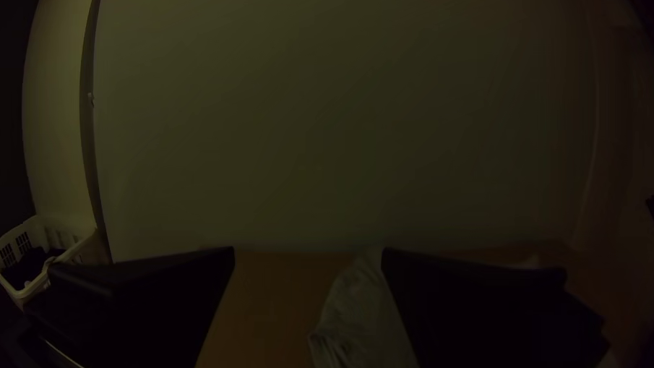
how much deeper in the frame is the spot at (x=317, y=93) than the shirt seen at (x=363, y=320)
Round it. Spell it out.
Five inches
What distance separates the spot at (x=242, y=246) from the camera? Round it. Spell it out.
Twenty-three inches
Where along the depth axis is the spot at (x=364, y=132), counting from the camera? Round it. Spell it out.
Twenty inches
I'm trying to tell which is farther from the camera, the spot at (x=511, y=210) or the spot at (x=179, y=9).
The spot at (x=511, y=210)
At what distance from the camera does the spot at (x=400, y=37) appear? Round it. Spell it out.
Eighteen inches
